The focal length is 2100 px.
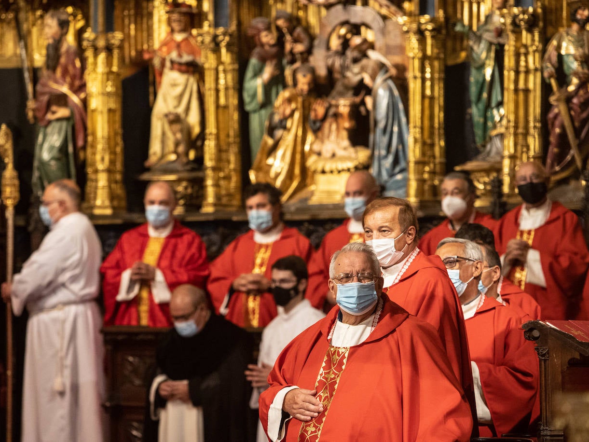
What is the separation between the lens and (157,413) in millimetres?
13818

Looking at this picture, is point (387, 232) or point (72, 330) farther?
point (72, 330)

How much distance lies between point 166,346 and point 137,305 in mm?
3750

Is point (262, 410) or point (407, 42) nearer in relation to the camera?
point (262, 410)

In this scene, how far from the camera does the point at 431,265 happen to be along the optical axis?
945 centimetres

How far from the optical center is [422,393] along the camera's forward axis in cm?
838

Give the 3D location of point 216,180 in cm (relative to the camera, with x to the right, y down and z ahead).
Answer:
(-76, -40, 2062)

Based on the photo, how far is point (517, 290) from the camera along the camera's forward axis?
1244 cm

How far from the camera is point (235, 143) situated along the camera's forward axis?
20858 millimetres

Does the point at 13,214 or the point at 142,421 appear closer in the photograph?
the point at 142,421

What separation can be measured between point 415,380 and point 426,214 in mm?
10268

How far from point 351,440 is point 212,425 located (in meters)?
5.04

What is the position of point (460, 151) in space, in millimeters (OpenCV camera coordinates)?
(1594, -663, 20098)

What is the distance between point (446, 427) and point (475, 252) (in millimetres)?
2581

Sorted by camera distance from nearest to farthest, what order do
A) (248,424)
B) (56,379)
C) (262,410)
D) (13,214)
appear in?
(262,410)
(248,424)
(56,379)
(13,214)

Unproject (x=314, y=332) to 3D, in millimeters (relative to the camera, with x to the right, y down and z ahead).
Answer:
(87, 489, 9219)

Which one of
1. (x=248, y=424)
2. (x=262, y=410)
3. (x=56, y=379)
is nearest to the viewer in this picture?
(x=262, y=410)

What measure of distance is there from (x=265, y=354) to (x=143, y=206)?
28.0 ft

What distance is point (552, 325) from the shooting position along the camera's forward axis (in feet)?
29.6

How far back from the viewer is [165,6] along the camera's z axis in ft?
70.1

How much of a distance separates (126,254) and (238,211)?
262 cm

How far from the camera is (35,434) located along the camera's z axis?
56.2 feet

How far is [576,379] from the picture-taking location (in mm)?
9183
